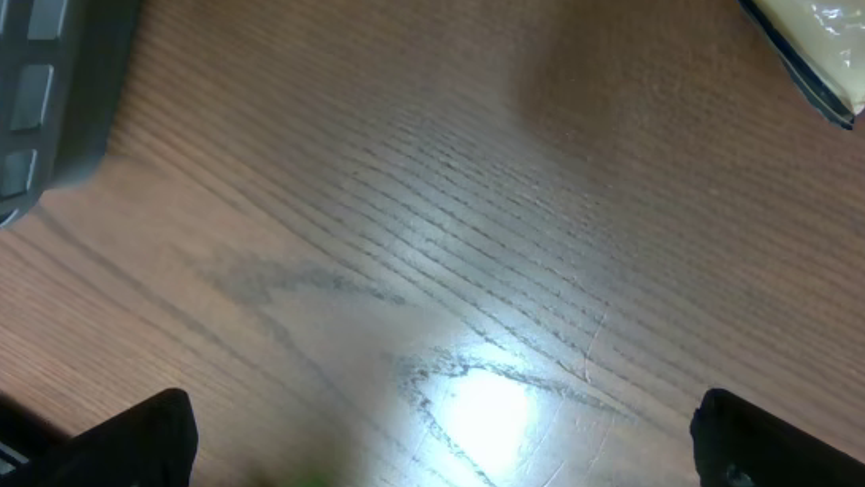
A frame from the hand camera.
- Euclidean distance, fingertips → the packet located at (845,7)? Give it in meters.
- 0.146 m
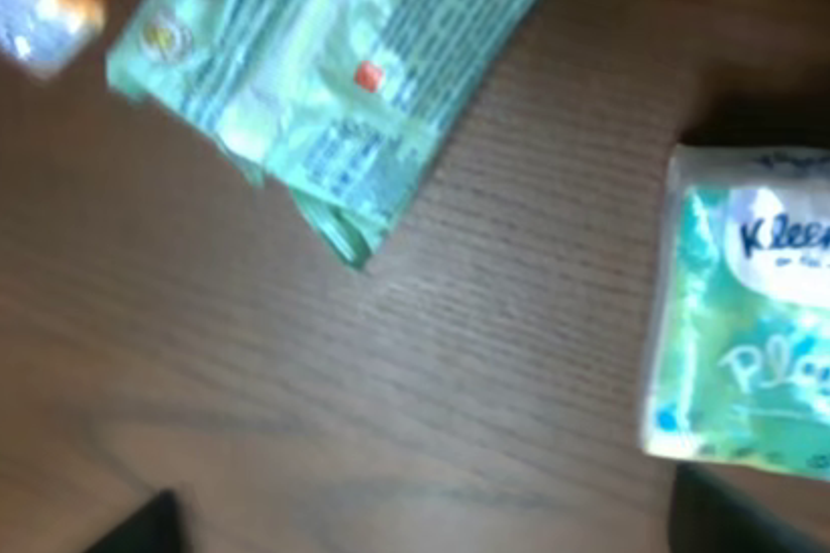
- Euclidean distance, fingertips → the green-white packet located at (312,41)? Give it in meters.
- 0.096 m
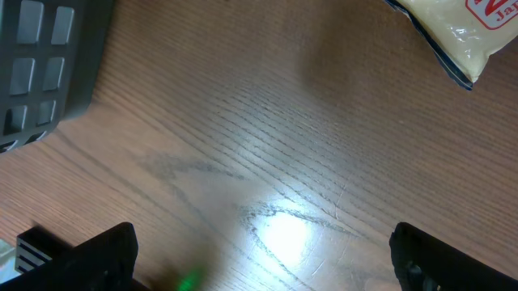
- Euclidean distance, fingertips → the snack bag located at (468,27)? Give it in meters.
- 0.144 m
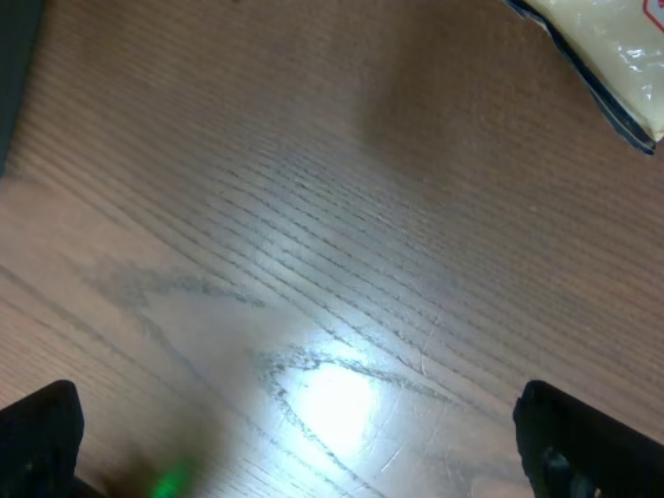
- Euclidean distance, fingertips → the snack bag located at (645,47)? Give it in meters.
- 0.144 m
